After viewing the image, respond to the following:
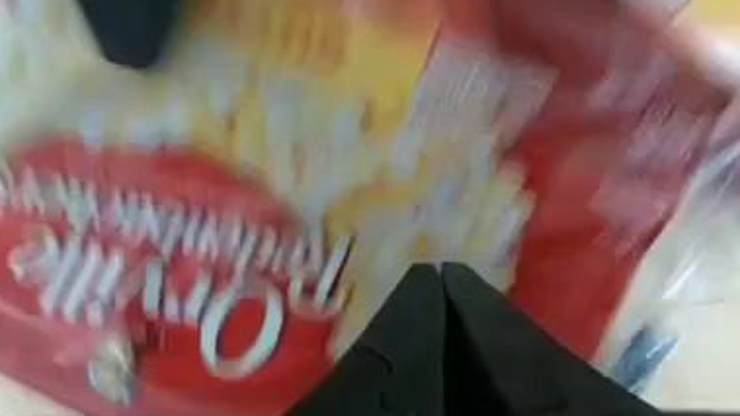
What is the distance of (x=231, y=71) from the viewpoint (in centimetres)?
10.7

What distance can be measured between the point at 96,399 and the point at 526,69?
98mm

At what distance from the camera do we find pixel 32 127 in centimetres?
11.0

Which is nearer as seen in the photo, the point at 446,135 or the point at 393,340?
the point at 393,340

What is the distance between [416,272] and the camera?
0.102m

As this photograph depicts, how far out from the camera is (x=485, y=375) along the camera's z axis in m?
0.072

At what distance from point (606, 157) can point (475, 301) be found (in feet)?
0.154

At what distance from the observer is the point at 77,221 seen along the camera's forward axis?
111 mm

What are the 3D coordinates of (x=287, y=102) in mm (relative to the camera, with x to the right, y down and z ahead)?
(-14, -18, 108)

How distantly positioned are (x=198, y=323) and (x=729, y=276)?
101 millimetres

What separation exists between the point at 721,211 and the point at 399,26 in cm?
7.3

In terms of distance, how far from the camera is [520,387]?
0.066 meters

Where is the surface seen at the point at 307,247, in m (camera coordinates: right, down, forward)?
(-0.011, 0.007, 0.112)

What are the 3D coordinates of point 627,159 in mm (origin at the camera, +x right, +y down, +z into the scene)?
(48, -9, 118)

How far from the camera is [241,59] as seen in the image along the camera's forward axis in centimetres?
10.6

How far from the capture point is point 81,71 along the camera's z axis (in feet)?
0.353

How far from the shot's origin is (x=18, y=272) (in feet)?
0.371

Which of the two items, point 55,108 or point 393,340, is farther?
point 55,108

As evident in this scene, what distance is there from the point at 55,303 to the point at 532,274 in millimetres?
86
